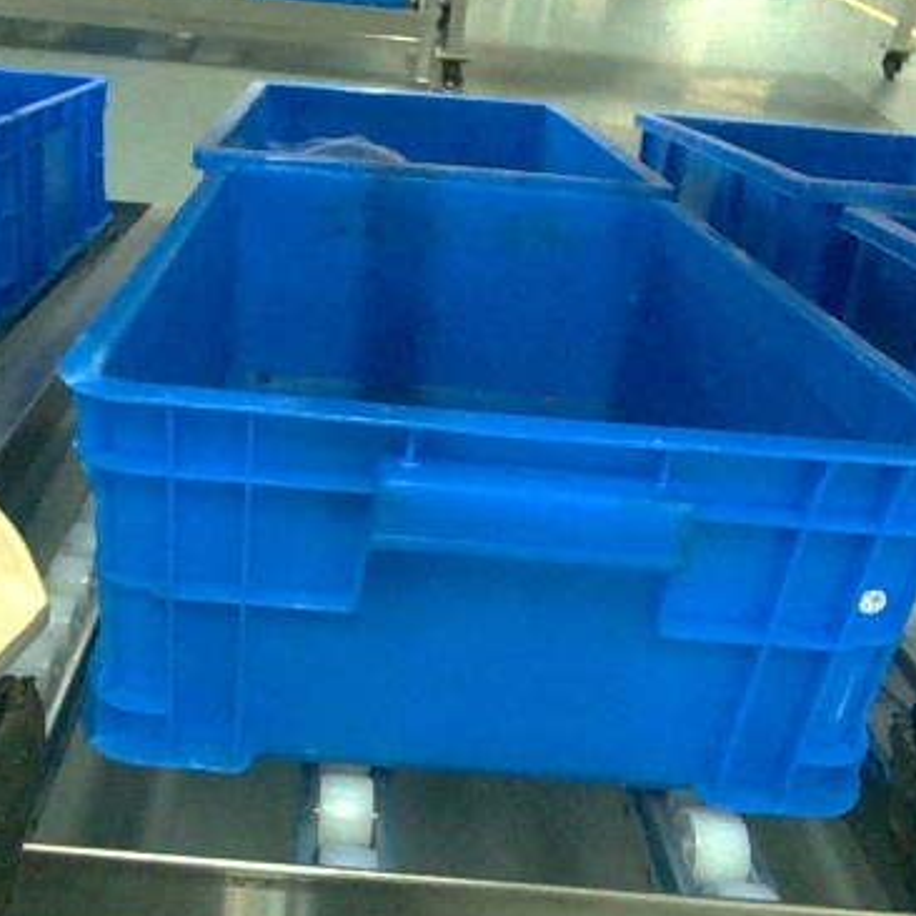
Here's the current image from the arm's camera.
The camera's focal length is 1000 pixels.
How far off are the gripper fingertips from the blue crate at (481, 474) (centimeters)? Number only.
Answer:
23.5
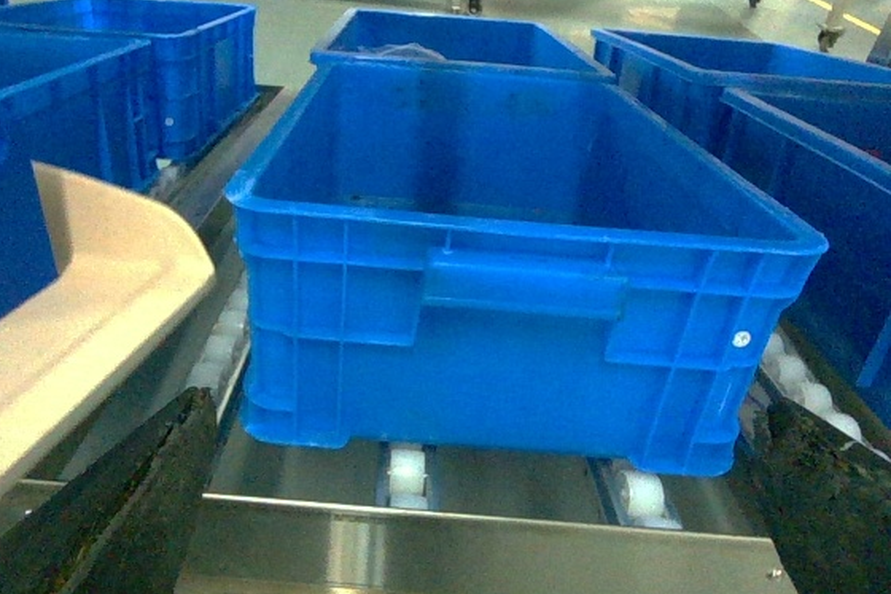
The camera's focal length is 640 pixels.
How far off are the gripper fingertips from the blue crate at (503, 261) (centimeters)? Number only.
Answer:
21.1
